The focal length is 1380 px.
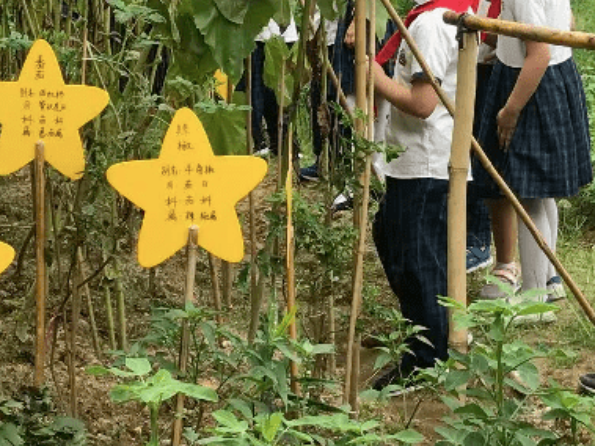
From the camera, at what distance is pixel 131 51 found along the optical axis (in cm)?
250

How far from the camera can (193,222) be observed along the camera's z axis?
6.55 feet

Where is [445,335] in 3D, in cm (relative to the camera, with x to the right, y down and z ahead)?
(31, 24, 293)

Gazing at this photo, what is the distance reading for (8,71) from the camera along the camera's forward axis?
141 inches

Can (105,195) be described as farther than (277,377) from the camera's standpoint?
Yes

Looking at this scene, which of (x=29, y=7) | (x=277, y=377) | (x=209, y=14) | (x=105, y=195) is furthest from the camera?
(x=29, y=7)

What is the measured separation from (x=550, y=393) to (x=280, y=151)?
0.69 meters

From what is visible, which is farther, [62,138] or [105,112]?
[105,112]

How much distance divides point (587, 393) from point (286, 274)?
1116mm

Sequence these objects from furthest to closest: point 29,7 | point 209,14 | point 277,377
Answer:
point 29,7 → point 209,14 → point 277,377

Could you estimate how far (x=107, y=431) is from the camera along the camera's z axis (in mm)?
2523

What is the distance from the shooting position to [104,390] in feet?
9.08

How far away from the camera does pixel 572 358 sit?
1838 mm

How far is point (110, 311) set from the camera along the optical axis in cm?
262

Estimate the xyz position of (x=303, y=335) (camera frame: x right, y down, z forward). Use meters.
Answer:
(0.01, 0.21, 2.57)

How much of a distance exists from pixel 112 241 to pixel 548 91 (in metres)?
1.44

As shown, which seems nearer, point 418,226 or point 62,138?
point 62,138

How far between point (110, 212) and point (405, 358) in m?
0.75

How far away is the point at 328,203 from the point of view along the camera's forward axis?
7.35 ft

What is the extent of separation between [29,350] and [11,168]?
2.49 ft

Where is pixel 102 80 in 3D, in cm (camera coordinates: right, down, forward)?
(-36, -26, 258)

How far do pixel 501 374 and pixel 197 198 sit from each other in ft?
1.74

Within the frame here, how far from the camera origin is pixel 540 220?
345cm
